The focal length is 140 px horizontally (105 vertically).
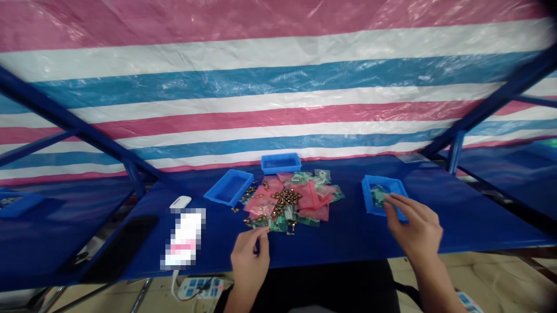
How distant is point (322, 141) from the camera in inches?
20.87

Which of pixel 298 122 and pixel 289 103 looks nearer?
pixel 289 103

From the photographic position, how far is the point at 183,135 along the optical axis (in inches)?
18.38

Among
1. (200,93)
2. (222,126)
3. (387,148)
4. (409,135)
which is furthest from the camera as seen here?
(387,148)

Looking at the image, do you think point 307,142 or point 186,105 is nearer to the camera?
point 186,105

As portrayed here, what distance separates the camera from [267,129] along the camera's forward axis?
481 millimetres

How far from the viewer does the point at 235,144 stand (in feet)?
1.680

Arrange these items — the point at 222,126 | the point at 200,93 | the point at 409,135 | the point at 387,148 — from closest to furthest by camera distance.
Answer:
the point at 200,93, the point at 222,126, the point at 409,135, the point at 387,148

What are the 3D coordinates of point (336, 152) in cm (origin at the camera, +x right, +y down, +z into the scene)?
(24.4, -2.6, 57.2)

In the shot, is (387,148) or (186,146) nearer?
(186,146)

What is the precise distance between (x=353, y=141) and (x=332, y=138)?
0.254 ft

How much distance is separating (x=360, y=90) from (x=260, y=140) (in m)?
0.364

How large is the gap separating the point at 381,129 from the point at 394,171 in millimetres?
380

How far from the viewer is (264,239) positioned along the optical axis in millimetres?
296

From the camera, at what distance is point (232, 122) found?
44.6cm

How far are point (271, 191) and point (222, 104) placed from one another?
0.380m

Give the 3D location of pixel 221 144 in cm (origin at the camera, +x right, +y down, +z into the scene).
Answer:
(-20.6, -6.5, 50.3)

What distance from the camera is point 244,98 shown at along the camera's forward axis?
380mm

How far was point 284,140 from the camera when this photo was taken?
1.719 ft

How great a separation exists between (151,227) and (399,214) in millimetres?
621

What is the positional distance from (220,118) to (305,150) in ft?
1.148

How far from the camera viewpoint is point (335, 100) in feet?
1.355

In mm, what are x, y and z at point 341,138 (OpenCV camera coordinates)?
(240, -95, 513)
